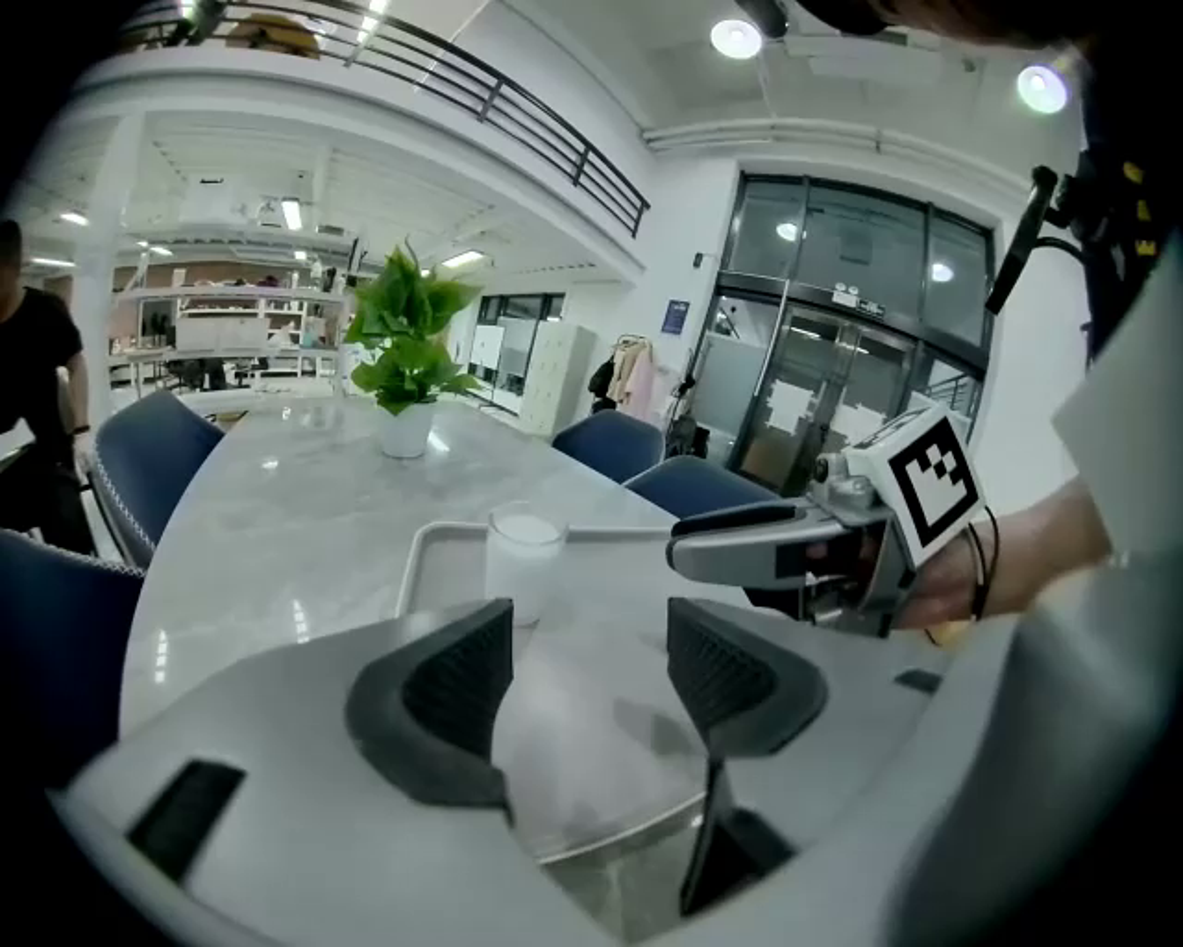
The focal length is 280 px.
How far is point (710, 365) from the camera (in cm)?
337.4
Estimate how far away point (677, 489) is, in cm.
57.1
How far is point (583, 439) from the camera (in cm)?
97.8
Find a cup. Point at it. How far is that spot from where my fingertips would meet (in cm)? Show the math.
Where the fingertips would meet: at (609, 592), depth ≈ 11.0 cm
Cup: at (524, 555), depth ≈ 17.3 cm
Ahead = object depth − fingertip depth = 17.3 − 11.0 = 6.3 cm
Right of the fingertips ≈ -5.1 cm
Down from the fingertips ≈ 0.6 cm
Total distance = √(ahead² + right² + down²) = √(6.3² + (-5.1)² + 0.6²) = 8.1 cm
